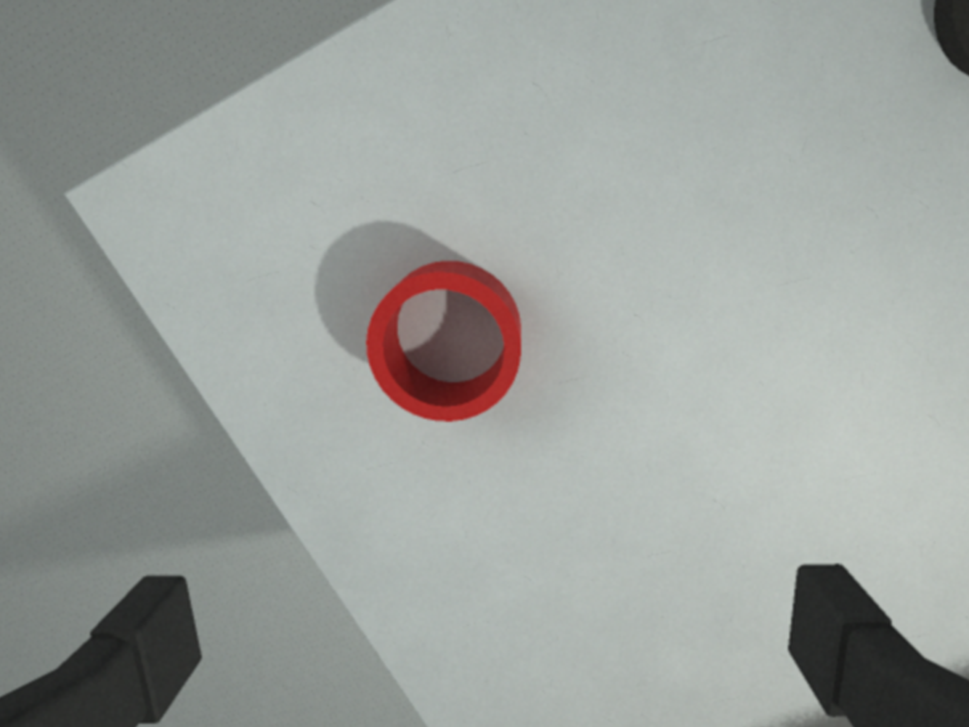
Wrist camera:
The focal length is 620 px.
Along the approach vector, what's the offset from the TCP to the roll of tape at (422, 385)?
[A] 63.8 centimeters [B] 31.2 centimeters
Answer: [B]
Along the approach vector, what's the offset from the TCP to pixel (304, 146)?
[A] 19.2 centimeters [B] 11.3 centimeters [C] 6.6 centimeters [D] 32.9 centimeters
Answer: [D]
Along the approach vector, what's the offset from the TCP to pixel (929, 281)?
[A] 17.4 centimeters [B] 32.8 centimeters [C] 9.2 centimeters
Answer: [B]
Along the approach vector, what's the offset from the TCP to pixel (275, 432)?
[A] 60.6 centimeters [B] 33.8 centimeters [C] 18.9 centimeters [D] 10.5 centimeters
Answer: [B]
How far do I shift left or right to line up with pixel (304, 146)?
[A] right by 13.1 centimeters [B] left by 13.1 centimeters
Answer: [B]
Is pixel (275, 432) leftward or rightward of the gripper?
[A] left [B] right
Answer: [A]
